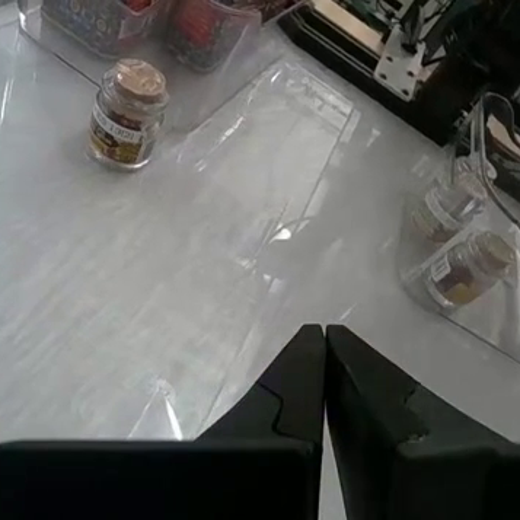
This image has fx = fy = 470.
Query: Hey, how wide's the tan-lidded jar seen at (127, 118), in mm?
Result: 39 mm
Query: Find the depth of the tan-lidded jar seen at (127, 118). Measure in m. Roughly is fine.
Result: 0.28 m
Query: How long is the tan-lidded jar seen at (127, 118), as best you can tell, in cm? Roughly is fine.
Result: 7 cm
